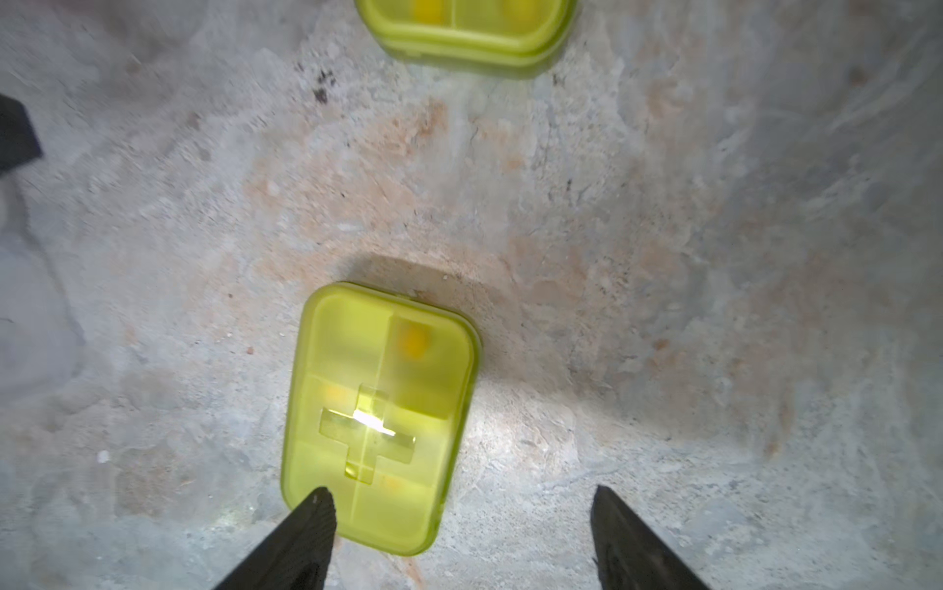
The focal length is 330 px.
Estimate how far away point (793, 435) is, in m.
0.124
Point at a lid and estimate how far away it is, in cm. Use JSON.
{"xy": [388, 353], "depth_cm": 12.7}
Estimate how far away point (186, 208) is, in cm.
15.3
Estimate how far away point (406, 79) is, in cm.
12.8
